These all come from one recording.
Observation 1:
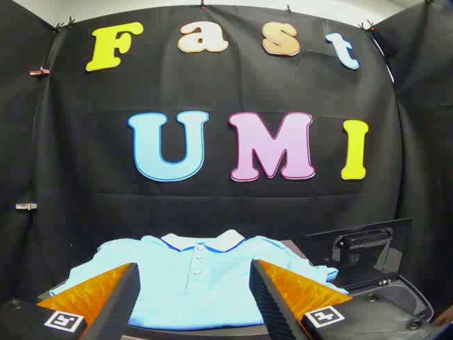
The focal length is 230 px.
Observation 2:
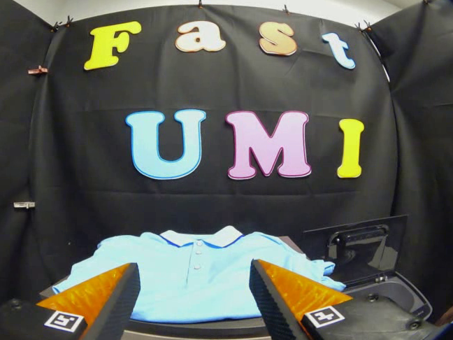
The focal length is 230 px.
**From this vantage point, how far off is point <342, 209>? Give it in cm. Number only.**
96.4

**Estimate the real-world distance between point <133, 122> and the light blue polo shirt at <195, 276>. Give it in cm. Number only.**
76.6

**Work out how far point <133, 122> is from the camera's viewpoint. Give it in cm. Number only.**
85.0

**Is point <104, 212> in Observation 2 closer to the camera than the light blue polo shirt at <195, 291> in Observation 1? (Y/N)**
N

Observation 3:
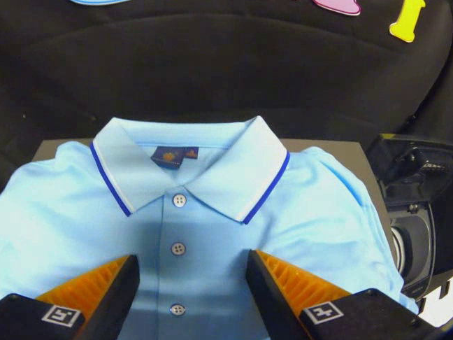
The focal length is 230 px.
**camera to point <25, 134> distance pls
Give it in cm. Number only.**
59.6

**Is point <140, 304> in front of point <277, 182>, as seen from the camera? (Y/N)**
Y

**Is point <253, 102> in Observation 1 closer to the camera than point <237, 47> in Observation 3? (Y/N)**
N

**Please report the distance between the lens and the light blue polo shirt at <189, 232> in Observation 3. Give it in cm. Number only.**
14.8

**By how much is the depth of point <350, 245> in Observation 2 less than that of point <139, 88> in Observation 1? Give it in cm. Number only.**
35.6

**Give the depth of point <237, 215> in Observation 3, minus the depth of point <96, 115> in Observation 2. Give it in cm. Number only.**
-66.3

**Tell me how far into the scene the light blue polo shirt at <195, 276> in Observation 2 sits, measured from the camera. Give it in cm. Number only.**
28.2

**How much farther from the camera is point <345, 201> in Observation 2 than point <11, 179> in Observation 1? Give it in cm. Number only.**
36.2

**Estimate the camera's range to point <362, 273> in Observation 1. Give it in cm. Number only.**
47.3

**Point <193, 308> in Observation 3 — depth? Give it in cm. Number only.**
11.7

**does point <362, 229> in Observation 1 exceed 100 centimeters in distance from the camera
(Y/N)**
N

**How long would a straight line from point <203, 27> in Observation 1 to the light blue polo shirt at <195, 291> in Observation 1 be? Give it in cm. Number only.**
115.7

